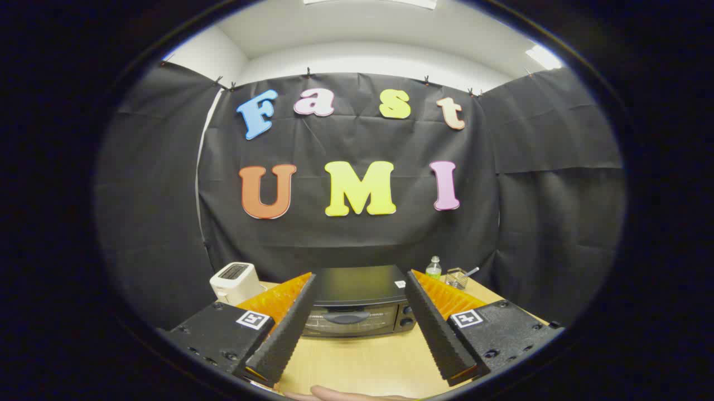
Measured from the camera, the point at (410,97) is 0.978 m away.
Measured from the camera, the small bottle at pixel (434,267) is 0.572 m away.
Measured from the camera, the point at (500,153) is 0.915 m away.
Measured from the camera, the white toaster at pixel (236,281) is 0.418 m away.
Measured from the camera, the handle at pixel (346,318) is 0.305 m away.
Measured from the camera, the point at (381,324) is 0.358 m away.
